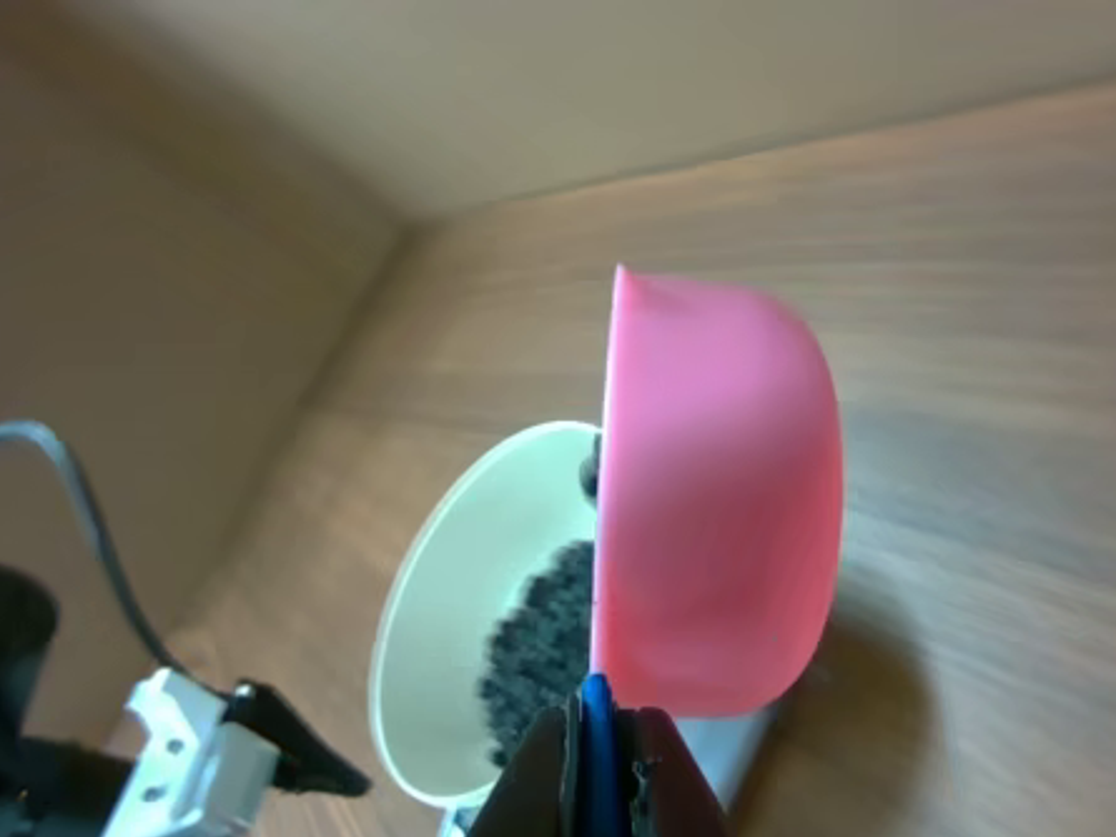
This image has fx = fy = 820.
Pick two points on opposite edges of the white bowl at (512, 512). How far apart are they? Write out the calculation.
Physical size ≈ 16.6 cm
Edges: (402, 787), (546, 424)
Size in pixels = √((546 - 402)² + (787 - 424)²) = 391 px
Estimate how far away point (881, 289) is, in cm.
41.3
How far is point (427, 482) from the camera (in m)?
0.67
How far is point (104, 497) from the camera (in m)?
0.91
